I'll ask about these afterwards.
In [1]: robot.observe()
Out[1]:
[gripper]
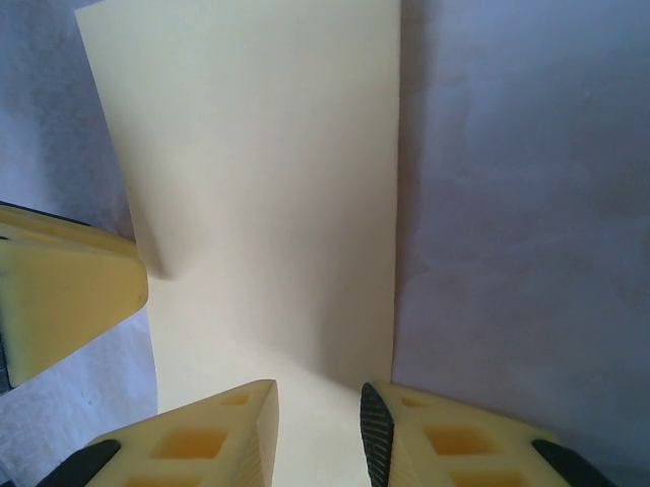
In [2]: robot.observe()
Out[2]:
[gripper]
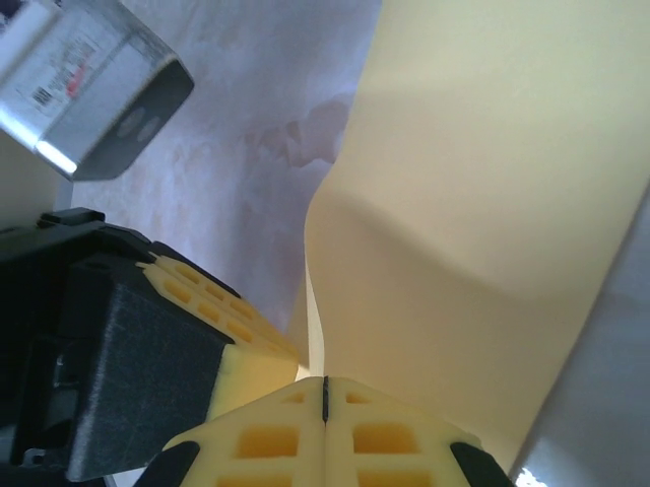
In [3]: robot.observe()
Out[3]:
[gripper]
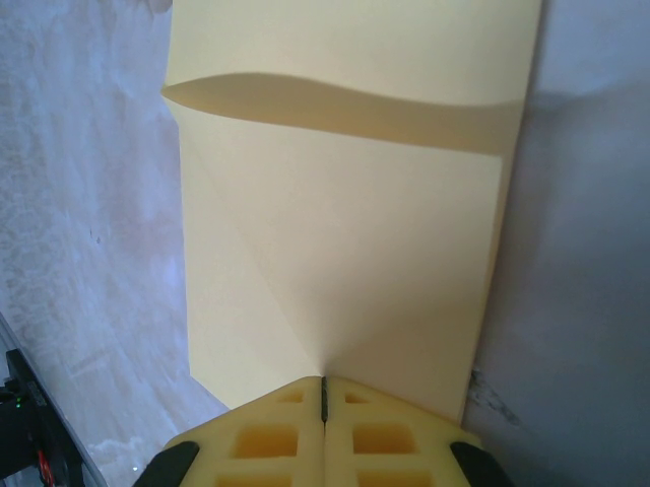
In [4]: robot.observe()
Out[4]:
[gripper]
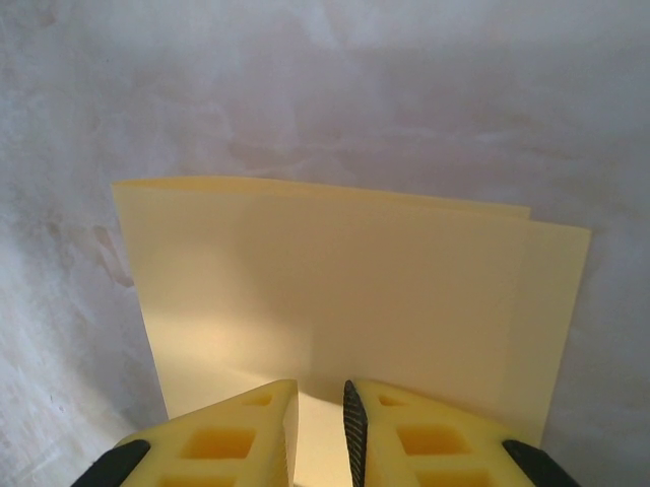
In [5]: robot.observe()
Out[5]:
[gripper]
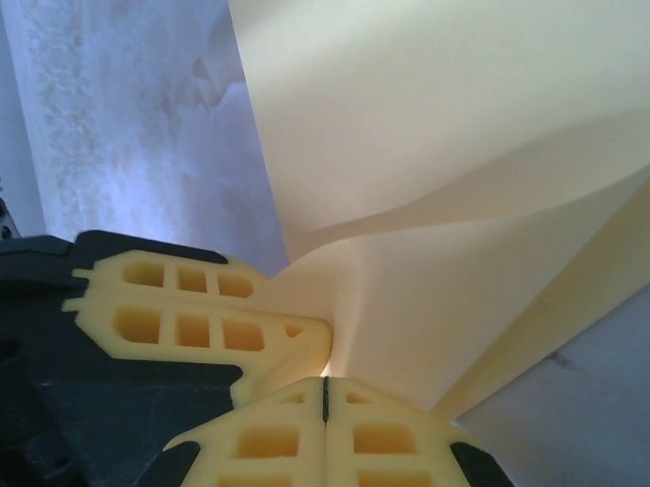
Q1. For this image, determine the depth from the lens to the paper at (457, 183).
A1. 0.080 meters.

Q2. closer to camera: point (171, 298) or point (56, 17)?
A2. Point (171, 298).

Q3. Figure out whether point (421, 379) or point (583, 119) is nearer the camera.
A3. Point (583, 119).

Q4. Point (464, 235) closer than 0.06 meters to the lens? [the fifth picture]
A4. Nope.

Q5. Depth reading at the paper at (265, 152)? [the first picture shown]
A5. 0.096 meters.

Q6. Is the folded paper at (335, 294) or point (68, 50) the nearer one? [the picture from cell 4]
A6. The folded paper at (335, 294).

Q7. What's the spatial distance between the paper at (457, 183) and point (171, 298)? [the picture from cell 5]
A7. 0.071 meters.

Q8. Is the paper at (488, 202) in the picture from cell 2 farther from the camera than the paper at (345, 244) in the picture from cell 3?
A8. Yep.

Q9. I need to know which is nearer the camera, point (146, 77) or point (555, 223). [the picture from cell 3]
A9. Point (555, 223).

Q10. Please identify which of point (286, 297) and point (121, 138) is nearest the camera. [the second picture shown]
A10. Point (121, 138).

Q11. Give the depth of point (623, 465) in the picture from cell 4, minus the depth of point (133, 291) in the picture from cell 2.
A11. -0.038 meters.

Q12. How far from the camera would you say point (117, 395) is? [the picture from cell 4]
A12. 0.163 meters.

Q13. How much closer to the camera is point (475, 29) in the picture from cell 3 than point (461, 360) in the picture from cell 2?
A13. 0.052 meters.

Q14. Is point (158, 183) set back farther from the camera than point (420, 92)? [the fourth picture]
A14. Yep.

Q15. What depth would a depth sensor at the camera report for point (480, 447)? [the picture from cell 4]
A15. 0.061 meters.

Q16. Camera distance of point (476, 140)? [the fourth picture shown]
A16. 0.066 meters.

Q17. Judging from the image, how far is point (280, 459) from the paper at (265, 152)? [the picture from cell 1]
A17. 0.088 meters.

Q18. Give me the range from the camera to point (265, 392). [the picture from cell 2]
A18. 0.130 meters.

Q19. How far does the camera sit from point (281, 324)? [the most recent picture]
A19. 0.104 meters.

